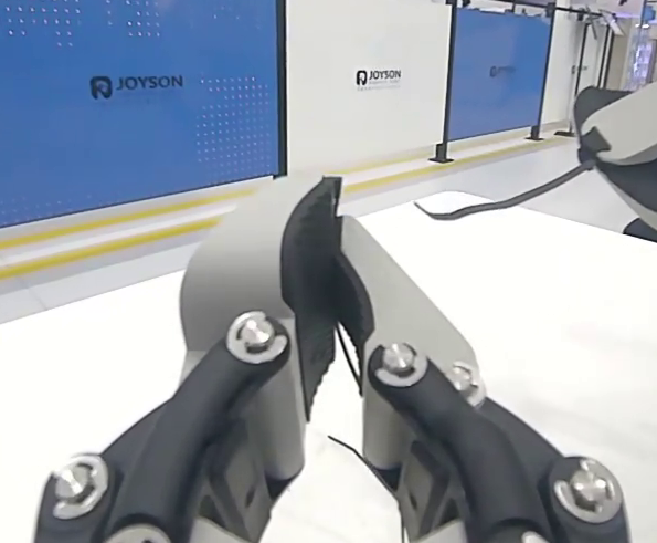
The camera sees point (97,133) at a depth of 74 in.
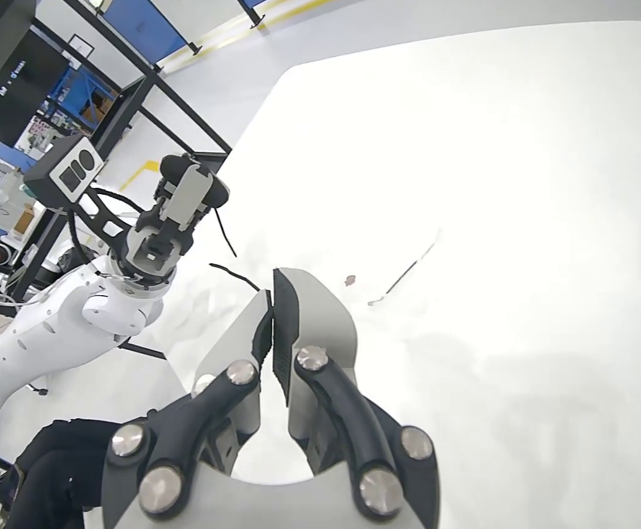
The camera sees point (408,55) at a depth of 18 in.
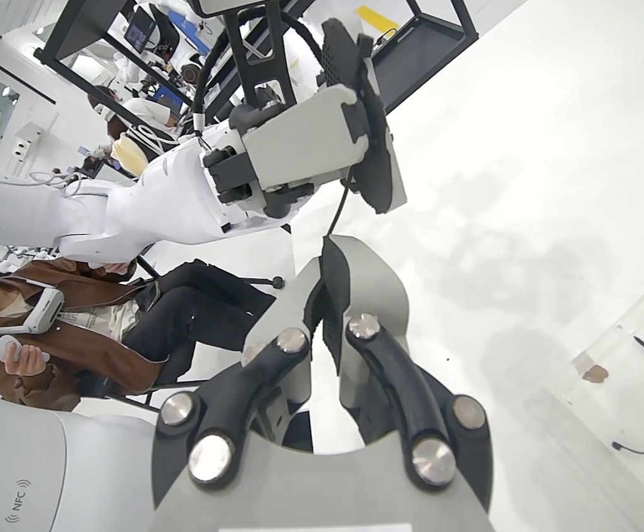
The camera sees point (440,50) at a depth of 30 in.
